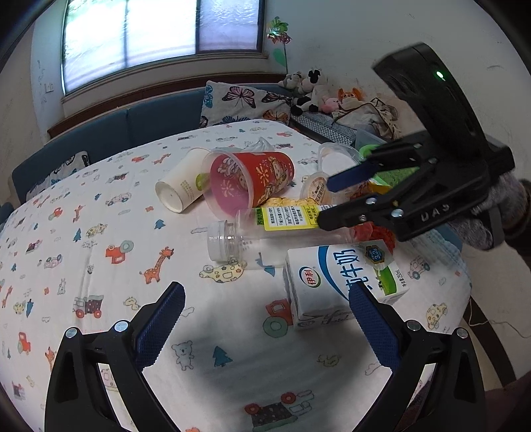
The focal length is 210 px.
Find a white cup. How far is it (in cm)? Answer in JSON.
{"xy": [179, 188], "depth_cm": 23.5}
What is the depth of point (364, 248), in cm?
18.1
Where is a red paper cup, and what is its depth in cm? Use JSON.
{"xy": [236, 185], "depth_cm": 24.6}
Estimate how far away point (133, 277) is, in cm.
19.0
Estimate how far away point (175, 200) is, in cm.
25.0
